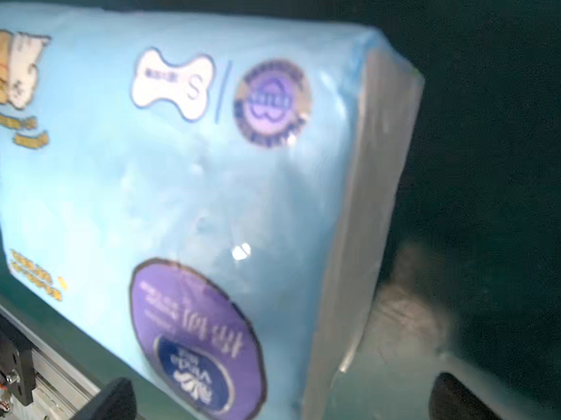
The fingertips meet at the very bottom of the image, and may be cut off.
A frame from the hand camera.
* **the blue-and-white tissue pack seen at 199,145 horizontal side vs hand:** left
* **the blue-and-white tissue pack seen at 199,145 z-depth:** 6.7 cm
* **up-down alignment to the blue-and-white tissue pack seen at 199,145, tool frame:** up by 7.0 cm
